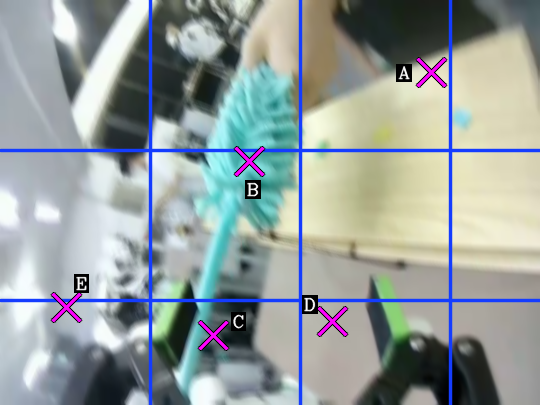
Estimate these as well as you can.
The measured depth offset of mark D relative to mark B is 1.8 ft.
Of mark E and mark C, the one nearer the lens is mark C.
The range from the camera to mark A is 0.9 ft.
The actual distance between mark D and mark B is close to 2.2 ft.
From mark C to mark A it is 8.6 ft.
